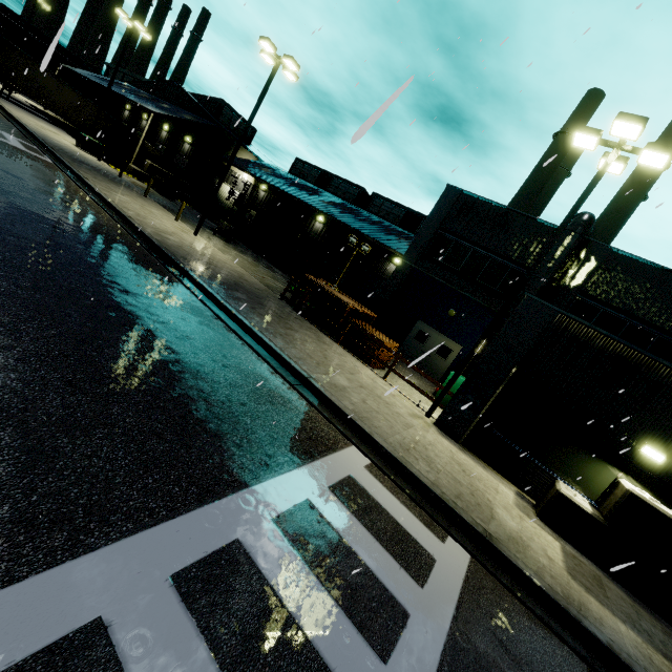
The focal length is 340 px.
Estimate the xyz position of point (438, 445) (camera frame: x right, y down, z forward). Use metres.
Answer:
(2.88, 3.09, 9.45)

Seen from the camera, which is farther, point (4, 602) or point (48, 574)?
point (48, 574)

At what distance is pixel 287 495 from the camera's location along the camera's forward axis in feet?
15.8

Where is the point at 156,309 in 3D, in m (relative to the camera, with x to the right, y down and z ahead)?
(-4.26, -0.64, 7.99)

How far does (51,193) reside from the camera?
11.8 meters

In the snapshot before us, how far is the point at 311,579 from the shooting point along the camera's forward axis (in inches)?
150

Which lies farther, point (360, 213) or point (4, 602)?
point (360, 213)

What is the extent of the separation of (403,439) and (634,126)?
392 inches

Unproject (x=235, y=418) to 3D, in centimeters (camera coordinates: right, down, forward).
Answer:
(-173, 142, 578)

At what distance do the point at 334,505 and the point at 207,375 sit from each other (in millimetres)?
3383

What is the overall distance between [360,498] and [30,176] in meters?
15.7

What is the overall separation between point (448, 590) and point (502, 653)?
85 centimetres

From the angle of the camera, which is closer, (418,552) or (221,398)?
(418,552)

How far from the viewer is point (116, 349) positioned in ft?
18.6

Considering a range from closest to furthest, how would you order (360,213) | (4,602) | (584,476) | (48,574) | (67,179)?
1. (4,602)
2. (48,574)
3. (584,476)
4. (67,179)
5. (360,213)

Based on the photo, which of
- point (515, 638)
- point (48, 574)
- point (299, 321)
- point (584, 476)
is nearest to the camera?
point (48, 574)

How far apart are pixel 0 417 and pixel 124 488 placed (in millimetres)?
1479

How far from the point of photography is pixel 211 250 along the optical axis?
17359mm

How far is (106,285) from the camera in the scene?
302 inches

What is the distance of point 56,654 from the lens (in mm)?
2250

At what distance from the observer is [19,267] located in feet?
20.7

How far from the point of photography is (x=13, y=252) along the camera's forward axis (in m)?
6.67

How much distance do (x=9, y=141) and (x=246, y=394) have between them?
1901cm
